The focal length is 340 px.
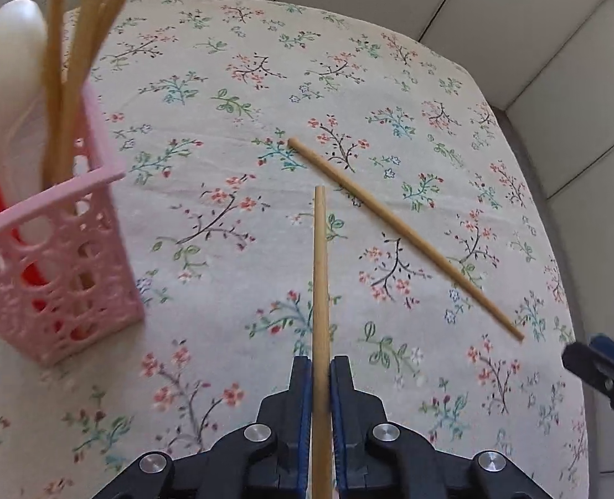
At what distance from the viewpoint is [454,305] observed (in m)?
0.224

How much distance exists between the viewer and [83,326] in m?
0.131

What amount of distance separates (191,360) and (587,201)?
3.055 feet

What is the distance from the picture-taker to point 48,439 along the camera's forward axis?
0.117 m

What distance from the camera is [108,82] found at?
0.235m

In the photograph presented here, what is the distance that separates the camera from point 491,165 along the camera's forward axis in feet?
1.069

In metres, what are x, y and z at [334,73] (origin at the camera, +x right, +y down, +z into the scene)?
(0.025, -0.178, 0.312)

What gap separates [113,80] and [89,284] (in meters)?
0.217

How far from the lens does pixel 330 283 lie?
206mm

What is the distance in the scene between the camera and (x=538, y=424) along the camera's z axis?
19.8cm

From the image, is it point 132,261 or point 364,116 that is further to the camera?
point 364,116

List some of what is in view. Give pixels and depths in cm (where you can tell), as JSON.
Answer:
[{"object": "wooden chopstick", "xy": [320, 278], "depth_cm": 14.5}, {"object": "white spoon", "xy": [9, 62]}, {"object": "pink perforated utensil basket", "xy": [34, 272], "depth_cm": 9.0}]

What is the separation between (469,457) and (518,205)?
0.257 metres

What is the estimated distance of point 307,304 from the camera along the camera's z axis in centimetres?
19.4

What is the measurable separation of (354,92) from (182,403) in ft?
0.978

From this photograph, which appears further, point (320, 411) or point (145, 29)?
point (145, 29)

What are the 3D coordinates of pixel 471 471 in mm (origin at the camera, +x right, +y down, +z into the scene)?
(35, 47, 56)

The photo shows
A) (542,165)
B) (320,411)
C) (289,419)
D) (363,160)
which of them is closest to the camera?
(289,419)
